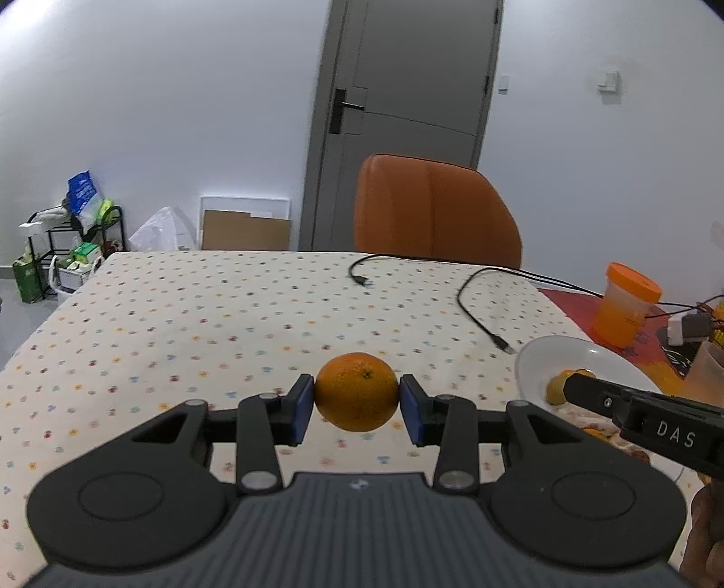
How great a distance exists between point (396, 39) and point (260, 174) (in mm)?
943

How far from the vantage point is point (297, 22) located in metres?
1.14

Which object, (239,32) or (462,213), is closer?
(462,213)

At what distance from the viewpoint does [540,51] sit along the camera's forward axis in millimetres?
992

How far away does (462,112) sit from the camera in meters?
1.46

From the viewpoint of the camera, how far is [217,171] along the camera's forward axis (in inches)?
56.48

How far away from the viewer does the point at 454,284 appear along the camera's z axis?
1.566 feet

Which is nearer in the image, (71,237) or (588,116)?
(588,116)

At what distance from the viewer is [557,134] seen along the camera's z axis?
1.01m

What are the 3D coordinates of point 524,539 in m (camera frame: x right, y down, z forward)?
(0.027, 0.038, 0.040)

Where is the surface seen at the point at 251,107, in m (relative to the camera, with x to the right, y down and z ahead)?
(-0.497, -0.903, 1.319)

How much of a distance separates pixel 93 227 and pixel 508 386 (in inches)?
71.31

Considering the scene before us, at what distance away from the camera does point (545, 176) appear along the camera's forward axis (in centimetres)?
111.6

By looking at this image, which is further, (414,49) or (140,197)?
(140,197)

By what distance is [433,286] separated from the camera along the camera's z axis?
1.519ft

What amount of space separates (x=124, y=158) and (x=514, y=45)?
2006 millimetres

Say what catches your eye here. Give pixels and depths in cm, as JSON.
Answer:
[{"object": "round dimpled orange", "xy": [356, 391], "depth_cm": 13.3}]

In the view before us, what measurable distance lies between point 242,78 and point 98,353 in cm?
150.0
